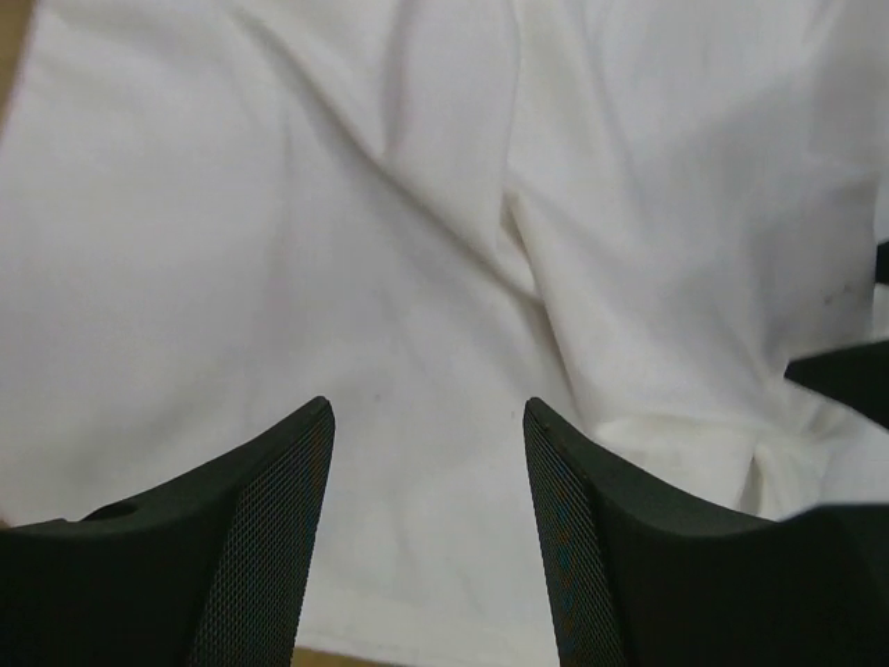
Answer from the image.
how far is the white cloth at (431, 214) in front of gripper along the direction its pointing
~10.3 cm.
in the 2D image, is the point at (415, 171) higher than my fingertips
Yes.
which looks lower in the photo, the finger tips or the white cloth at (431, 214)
The finger tips.
